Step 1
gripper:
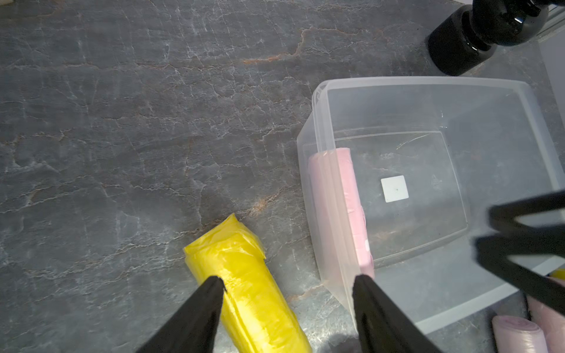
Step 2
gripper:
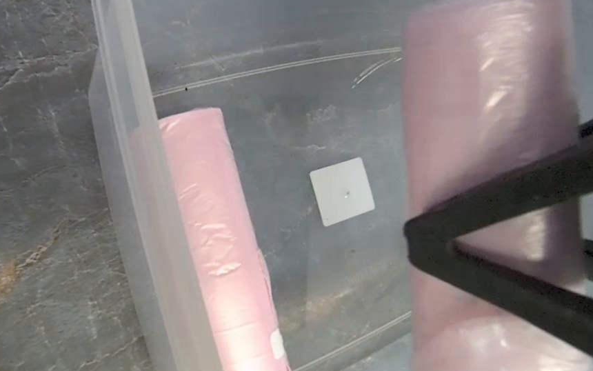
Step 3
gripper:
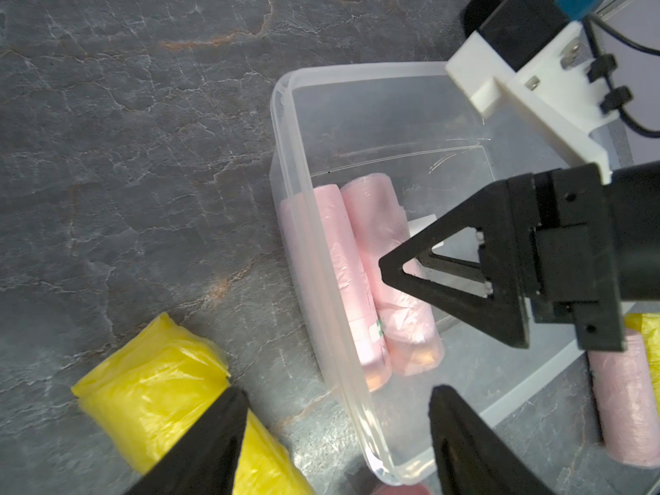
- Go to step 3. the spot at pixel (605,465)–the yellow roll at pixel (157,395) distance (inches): 19.5
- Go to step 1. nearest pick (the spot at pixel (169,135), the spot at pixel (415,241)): spot at pixel (169,135)
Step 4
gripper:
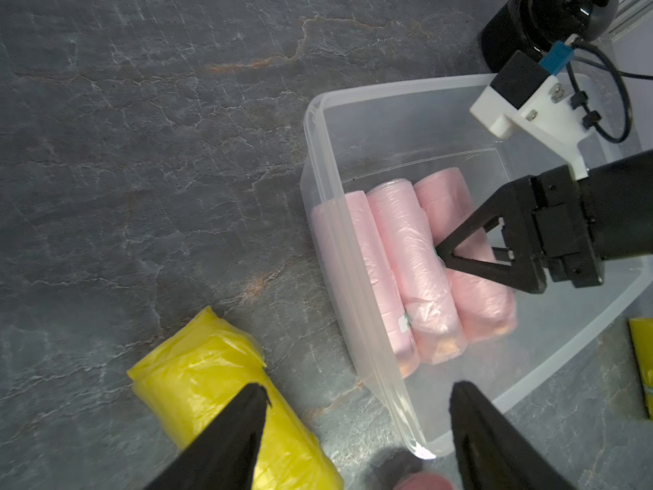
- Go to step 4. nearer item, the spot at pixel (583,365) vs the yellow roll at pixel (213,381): yellow roll at pixel (213,381)
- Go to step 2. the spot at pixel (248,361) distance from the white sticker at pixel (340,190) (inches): 5.1
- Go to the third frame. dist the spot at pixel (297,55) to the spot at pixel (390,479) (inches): 11.2
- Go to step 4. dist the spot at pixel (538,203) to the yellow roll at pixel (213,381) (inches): 8.3
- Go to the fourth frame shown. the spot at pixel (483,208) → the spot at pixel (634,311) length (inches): 15.9
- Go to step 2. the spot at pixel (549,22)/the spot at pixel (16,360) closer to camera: spot at pixel (549,22)
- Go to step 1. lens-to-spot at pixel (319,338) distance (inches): 8.4
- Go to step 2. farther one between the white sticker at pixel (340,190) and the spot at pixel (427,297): white sticker at pixel (340,190)
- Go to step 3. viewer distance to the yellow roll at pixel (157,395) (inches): 5.3
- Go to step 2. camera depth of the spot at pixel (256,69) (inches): 10.4
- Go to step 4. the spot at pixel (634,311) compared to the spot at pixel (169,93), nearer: spot at pixel (169,93)
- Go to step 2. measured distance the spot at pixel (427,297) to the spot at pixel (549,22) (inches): 3.2
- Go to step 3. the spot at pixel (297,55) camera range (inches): 9.4
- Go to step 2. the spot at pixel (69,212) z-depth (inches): 7.6
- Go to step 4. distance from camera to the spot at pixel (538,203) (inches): 6.1
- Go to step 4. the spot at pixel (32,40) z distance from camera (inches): 7.8
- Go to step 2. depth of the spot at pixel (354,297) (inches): 11.0
